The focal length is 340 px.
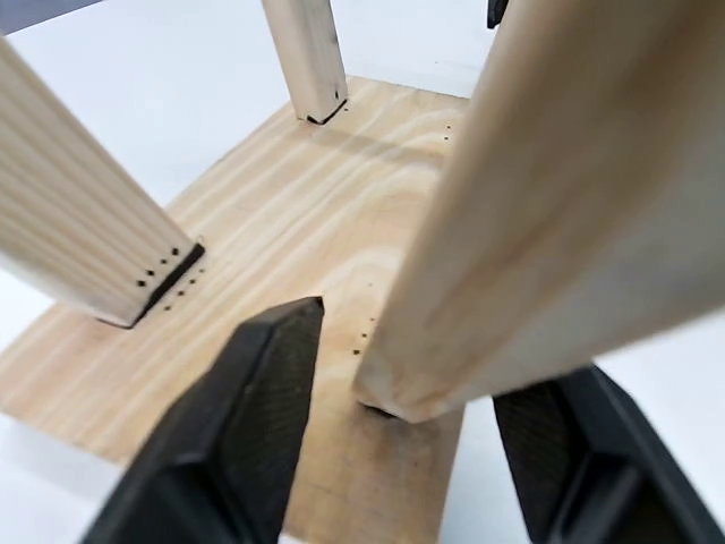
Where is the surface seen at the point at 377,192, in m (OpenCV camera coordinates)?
(-0.003, -0.050, 0.177)

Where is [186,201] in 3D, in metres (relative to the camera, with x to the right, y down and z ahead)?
(-0.098, -0.044, 0.171)

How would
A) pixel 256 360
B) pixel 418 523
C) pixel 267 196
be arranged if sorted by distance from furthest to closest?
pixel 267 196 > pixel 418 523 > pixel 256 360

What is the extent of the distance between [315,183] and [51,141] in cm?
10.4

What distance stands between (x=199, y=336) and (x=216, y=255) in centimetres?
4.1

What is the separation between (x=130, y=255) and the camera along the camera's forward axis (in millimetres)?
121

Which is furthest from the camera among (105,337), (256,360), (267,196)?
(267,196)

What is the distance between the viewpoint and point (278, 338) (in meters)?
0.068

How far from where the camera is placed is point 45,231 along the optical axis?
0.325 ft

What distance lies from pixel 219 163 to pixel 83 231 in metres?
0.095

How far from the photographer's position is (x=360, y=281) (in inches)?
5.55

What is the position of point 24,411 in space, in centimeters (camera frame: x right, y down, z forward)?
(-12.1, 4.1, 11.4)

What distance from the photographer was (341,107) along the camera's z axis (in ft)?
0.695

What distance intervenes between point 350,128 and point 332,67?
0.034 m

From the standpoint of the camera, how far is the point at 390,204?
0.560 ft

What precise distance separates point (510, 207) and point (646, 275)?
0.018 meters

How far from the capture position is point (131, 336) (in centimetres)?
12.9

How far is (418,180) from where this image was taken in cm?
17.9

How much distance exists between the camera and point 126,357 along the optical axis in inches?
4.87

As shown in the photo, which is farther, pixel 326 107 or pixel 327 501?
pixel 326 107

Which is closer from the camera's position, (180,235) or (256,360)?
(256,360)

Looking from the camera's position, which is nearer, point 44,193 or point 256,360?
point 256,360

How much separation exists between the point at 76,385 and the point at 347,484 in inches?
3.96
